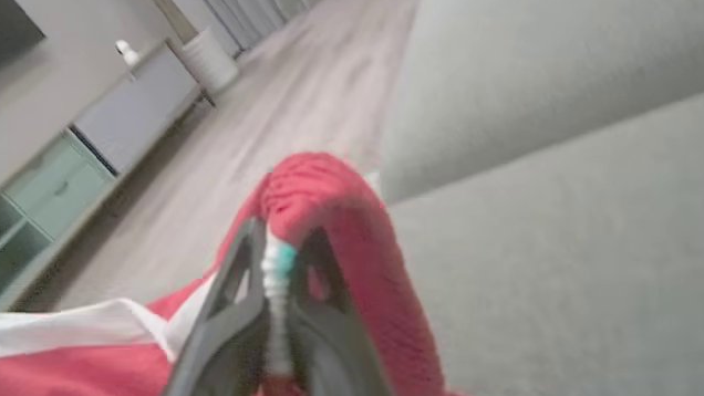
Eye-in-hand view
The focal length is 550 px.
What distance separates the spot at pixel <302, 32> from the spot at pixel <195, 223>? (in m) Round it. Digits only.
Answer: 1.9
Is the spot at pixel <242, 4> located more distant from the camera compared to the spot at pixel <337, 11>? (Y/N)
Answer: Y
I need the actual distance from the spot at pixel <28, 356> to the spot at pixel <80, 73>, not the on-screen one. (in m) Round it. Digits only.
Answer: 3.0
